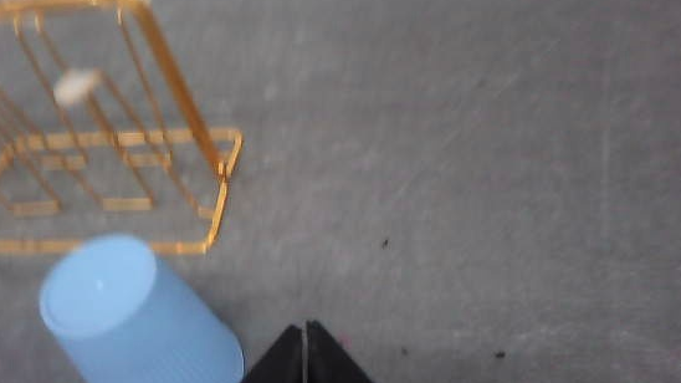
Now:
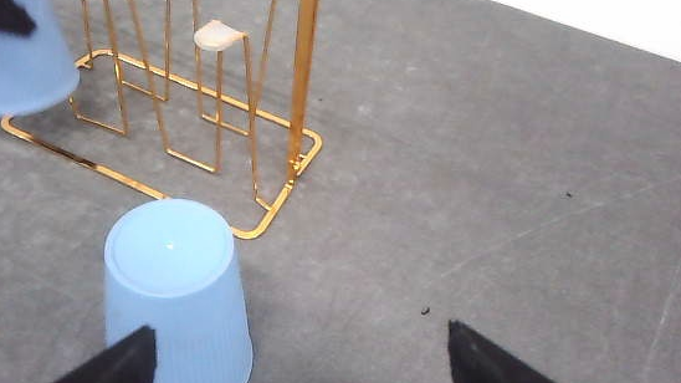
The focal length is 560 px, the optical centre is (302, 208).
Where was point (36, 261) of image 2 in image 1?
[21, 351]
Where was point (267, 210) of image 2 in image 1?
[212, 218]
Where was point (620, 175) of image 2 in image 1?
[523, 46]
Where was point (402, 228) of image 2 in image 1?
[339, 179]
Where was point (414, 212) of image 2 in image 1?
[346, 160]
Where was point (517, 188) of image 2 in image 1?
[432, 99]
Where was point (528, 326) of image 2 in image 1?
[482, 215]
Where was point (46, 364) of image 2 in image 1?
out of view
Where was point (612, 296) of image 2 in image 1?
[549, 156]
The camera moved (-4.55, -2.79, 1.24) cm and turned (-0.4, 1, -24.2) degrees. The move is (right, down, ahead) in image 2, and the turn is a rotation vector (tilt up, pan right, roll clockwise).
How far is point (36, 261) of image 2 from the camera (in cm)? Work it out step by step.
Same point in image 1: (21, 351)
Lens distortion: small
Corrected for the turn = (21, 351) rotated by (0.4, -1, 24.2) degrees = (-24, 218)
Disparity in x = -24 - 36 = -60 px
Pixels from centre = -24 - 302 = -326 px
Depth = (focal length · move right - pixels from centre · move ahead) / disparity = (560 · (-4.55) - (-326) · 1.24) / (-60) = (-2548 - (-404.24)) / (-60) = -2143.76 / (-60) = 35.7 cm
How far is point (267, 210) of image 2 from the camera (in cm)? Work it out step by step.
Same point in image 1: (212, 218)
Lens distortion: small
Corrected for the turn = (212, 218) rotated by (0.4, -1, 24.2) degrees = (207, 174)
Disparity in x = 207 - 267 = -60 px
Pixels from centre = 207 - 302 = -95 px
Depth = (focal length · move right - pixels from centre · move ahead) / disparity = (560 · (-4.55) - (-95) · 1.24) / (-60) = (-2548 - (-117.8)) / (-60) = -2430.2 / (-60) = 40.5 cm
